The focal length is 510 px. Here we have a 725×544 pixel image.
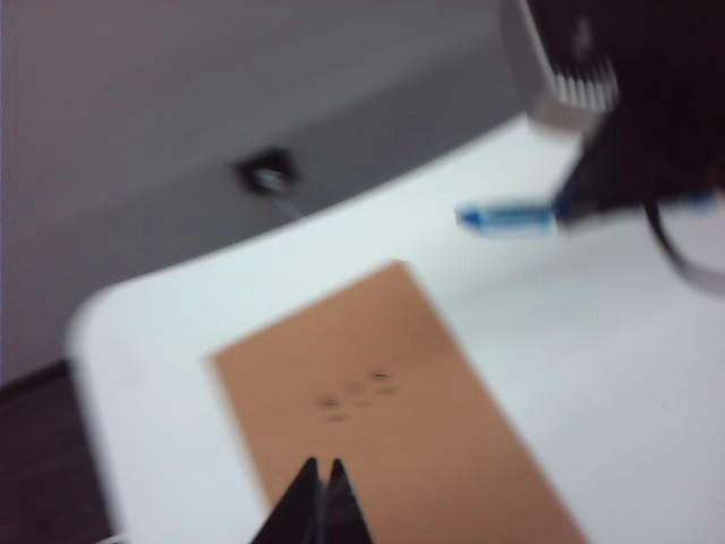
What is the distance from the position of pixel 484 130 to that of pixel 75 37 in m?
0.732

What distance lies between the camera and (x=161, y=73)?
2.153 feet

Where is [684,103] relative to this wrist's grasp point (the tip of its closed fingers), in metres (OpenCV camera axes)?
(0.123, -0.100, 0.093)

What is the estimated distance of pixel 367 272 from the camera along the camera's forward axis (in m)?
0.428

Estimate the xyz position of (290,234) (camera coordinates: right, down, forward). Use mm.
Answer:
(-72, -35, 455)

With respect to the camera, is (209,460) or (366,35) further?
(366,35)

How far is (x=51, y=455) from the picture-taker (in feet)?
3.638

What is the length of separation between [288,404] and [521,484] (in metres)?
0.174

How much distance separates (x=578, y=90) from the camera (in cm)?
17.8

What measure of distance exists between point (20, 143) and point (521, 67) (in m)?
0.694

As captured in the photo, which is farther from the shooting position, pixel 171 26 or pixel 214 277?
pixel 171 26

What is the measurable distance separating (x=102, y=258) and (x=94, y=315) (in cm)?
51.9

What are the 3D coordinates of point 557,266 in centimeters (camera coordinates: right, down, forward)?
(14.8, -0.5, 41.0)

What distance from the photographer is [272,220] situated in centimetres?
100.6

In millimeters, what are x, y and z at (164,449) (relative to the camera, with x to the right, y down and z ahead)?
(-155, 132, 387)

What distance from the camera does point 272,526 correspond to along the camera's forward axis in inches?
3.09

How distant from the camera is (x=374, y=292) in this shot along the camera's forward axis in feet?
1.376

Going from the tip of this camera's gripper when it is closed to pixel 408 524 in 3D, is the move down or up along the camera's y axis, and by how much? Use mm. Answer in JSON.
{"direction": "down", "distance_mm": 128}

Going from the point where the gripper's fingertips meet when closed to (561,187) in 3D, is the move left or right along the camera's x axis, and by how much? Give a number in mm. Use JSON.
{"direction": "right", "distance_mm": 108}

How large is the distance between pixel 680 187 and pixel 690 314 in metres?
0.194

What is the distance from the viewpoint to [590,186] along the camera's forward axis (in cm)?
24.9

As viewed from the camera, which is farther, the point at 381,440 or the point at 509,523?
the point at 381,440

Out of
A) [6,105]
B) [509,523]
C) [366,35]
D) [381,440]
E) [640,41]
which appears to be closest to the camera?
[640,41]

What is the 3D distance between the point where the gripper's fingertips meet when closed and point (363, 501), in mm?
282

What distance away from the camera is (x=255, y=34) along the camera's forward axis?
0.666m

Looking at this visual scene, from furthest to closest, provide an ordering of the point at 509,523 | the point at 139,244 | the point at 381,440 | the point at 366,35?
1. the point at 139,244
2. the point at 366,35
3. the point at 381,440
4. the point at 509,523

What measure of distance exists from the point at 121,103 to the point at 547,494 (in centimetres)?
65.9
